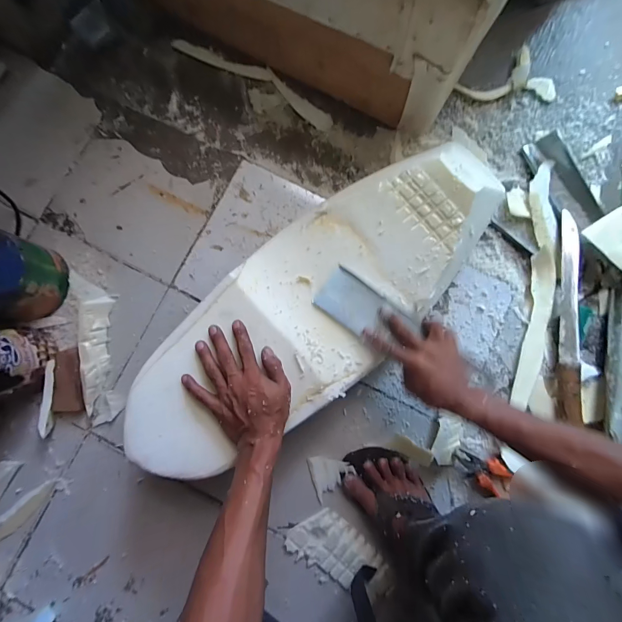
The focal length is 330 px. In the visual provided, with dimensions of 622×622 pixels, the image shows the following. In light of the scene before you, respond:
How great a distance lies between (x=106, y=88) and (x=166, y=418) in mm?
693

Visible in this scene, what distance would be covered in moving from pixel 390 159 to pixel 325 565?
0.752 meters

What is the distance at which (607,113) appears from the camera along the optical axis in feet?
2.170

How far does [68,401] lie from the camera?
1.896 ft

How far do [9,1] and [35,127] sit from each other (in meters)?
0.211

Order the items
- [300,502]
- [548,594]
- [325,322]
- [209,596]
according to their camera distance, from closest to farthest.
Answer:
1. [548,594]
2. [209,596]
3. [325,322]
4. [300,502]

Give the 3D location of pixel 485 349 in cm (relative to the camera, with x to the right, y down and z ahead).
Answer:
(32.4, 7.1, 61.1)

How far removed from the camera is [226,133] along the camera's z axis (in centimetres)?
68.7

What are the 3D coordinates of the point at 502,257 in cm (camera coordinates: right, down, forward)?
(37.1, -10.4, 63.8)

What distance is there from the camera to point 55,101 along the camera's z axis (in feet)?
2.206

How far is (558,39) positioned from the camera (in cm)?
68.0

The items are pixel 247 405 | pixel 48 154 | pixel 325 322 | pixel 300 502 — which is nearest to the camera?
pixel 247 405

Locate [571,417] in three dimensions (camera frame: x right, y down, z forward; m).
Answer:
(0.437, 0.178, 0.553)

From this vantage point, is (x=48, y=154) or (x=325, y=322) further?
(x=48, y=154)

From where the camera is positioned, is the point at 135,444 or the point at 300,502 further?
the point at 300,502

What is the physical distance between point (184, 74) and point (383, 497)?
0.905m

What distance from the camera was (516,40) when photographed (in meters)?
0.685

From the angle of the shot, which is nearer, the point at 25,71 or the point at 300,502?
the point at 300,502

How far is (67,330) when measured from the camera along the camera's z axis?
61.7cm

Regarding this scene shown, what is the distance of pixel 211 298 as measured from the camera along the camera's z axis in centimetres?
50.5

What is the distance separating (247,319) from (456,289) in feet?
1.302

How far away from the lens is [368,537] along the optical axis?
0.568 metres

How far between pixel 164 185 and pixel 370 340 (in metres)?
0.503
